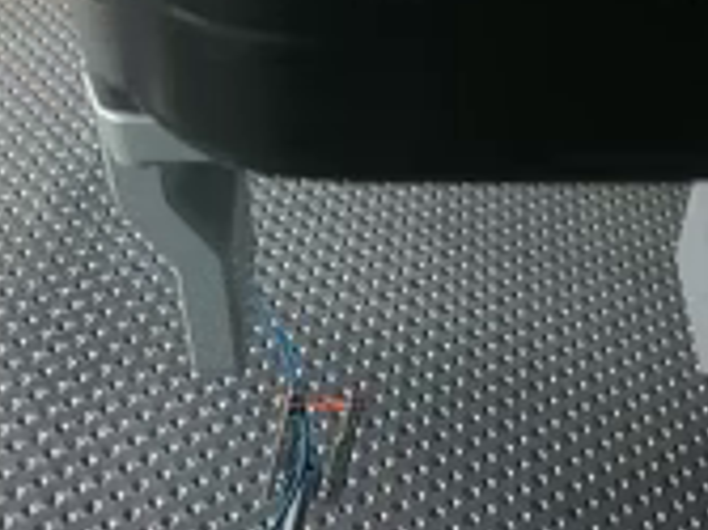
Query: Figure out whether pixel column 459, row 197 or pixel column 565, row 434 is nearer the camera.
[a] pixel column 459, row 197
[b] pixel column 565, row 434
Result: [b] pixel column 565, row 434
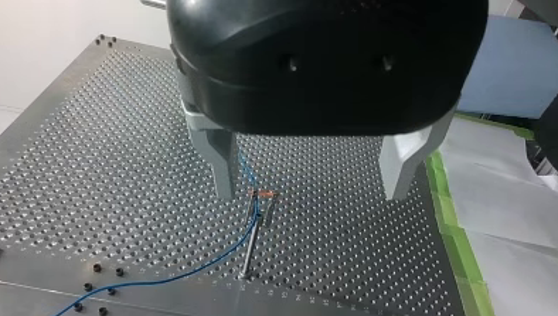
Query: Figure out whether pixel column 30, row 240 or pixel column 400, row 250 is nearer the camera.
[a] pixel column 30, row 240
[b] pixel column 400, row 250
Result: [a] pixel column 30, row 240
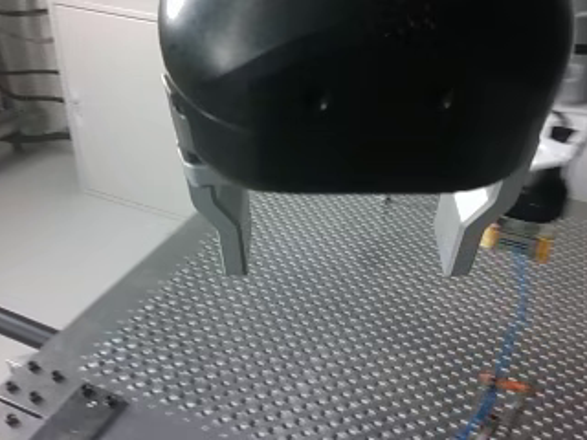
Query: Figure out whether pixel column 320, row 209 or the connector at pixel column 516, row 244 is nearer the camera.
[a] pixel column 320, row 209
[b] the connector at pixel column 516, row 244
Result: [b] the connector at pixel column 516, row 244
